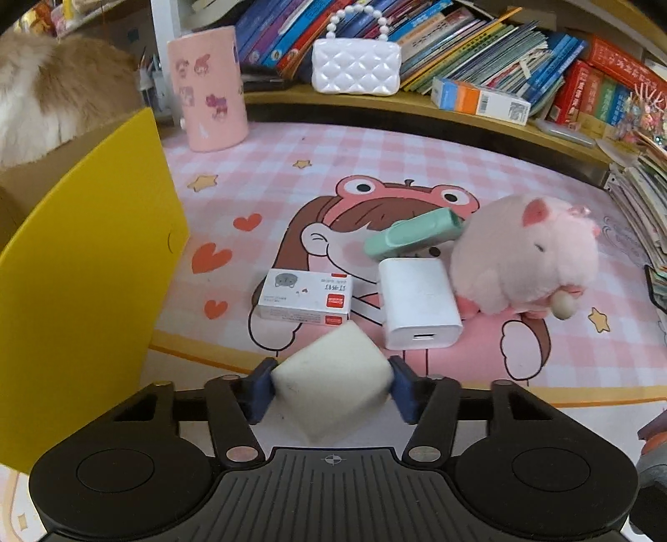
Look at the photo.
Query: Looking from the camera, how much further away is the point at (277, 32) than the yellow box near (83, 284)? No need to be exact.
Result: 10 inches.
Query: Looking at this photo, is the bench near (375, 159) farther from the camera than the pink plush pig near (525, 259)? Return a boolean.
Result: True
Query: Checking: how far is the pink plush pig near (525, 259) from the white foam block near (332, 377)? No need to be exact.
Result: 4 inches.
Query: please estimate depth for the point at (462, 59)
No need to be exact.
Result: 14 inches.
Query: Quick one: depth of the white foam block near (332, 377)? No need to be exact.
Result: 5 inches.
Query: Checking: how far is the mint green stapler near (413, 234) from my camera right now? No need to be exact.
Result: 7 inches.
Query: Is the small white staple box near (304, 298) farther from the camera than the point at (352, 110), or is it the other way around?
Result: The point at (352, 110).
